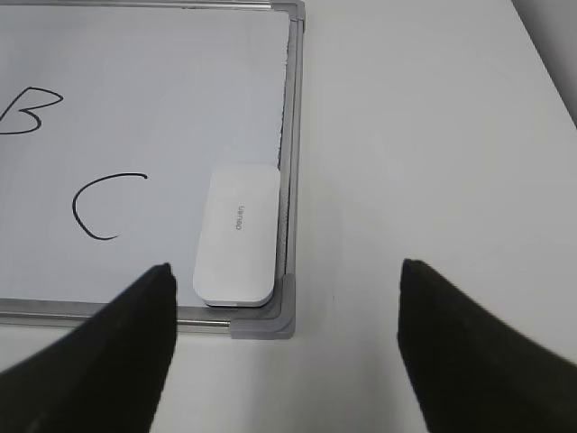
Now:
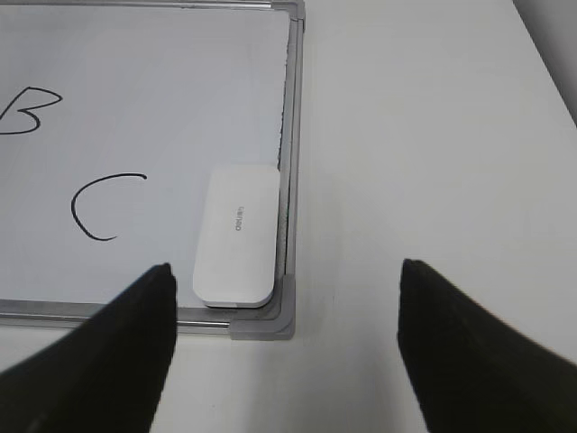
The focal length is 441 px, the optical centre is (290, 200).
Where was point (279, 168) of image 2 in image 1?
[279, 167]
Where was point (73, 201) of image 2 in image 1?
[74, 201]
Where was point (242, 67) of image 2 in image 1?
[242, 67]
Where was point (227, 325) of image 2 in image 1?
[228, 324]
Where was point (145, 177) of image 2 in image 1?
[146, 176]
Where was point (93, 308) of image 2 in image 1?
[94, 308]
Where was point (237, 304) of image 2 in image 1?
[237, 303]
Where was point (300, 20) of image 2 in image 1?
[300, 20]
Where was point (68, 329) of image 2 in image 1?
[69, 328]
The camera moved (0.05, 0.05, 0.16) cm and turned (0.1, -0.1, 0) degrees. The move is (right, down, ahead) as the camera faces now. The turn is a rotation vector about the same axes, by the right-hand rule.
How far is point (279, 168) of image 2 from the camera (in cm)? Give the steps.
Same point in image 1: (279, 167)
Lens distortion: small
With the camera's turn undone = (279, 167) rotated by (-0.1, 0.1, 0) degrees = (280, 168)
Shift in x = 280 − 279 = 1 px, too small to triangulate
Estimated depth ≈ 41.7 cm
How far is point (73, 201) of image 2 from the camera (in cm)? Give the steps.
Same point in image 1: (74, 201)
Lens distortion: small
With the camera's turn undone = (74, 201) rotated by (-0.1, 0.1, 0) degrees = (75, 202)
Shift in x = 75 − 73 = 2 px, too small to triangulate
Estimated depth ≈ 39.9 cm
